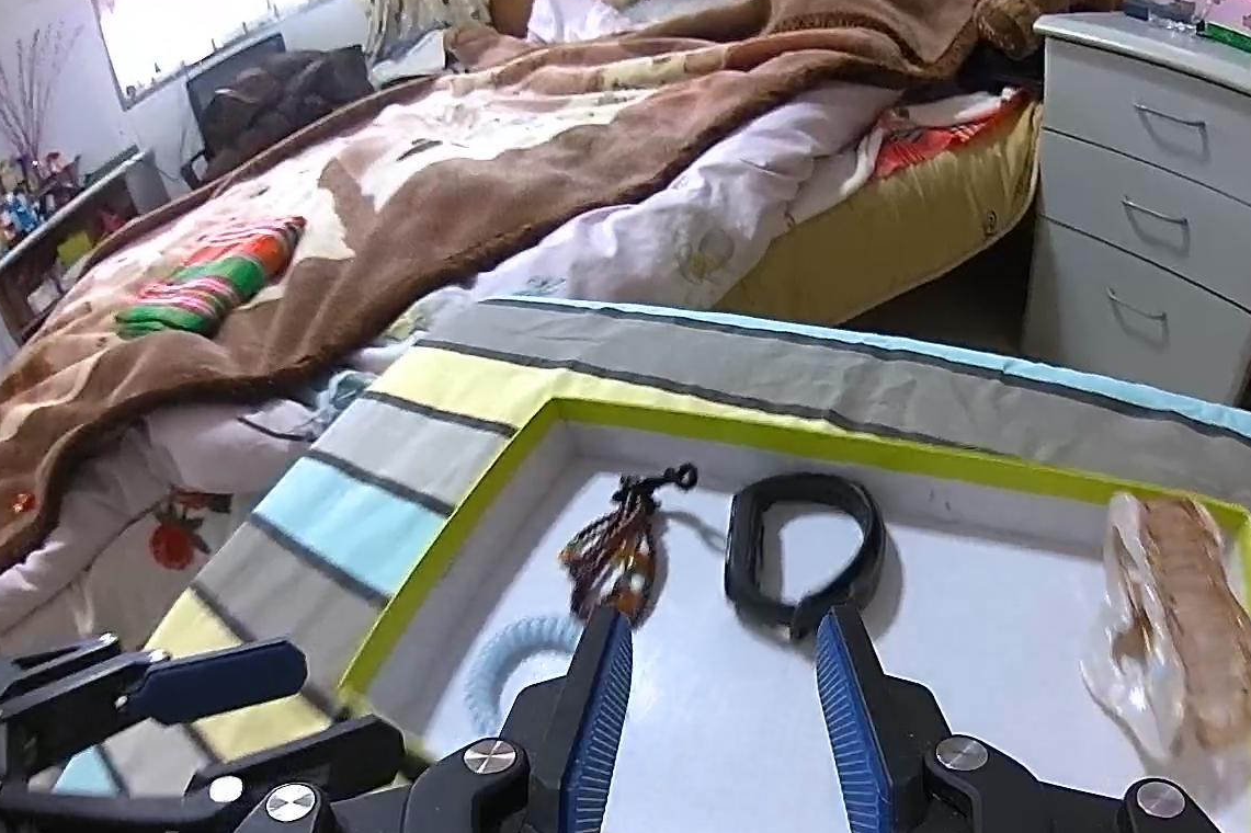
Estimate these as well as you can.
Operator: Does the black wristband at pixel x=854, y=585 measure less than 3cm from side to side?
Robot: nope
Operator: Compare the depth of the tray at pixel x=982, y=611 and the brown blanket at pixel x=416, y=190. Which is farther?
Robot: the brown blanket
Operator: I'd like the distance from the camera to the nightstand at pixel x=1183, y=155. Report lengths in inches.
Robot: roughly 24.8in
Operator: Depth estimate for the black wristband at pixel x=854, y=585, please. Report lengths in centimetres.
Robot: roughly 20.6cm
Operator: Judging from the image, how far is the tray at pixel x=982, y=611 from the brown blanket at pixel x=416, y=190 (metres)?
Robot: roughly 0.763m
